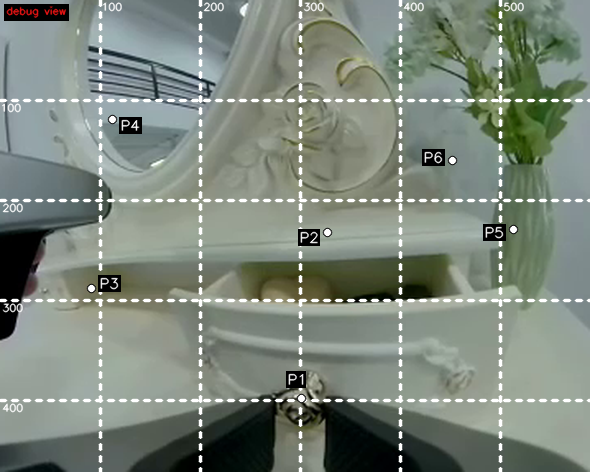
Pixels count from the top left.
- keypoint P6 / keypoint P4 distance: 187.6 inches.
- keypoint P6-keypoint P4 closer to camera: Keypoint P6.
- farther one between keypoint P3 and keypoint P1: Keypoint P3.
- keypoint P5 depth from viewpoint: 6.3 inches.
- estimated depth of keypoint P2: 5.8 inches.
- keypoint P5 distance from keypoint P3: 23.6 inches.
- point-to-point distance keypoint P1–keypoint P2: 3.6 inches.
